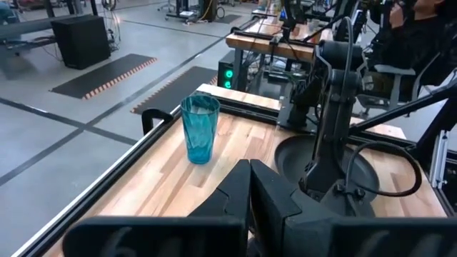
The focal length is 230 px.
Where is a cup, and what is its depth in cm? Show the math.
Position in the image: (201, 106)
Edge pixels: (200, 95), (200, 163)
Span in pixels = 163 - 95 = 68 px
Real span ≈ 17.4 cm
Depth = focal length * real span / span in pixels = 230 * 17.4 / 68 = 58.9 cm
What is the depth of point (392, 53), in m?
1.678
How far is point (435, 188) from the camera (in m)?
0.596
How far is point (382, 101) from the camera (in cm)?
187.3
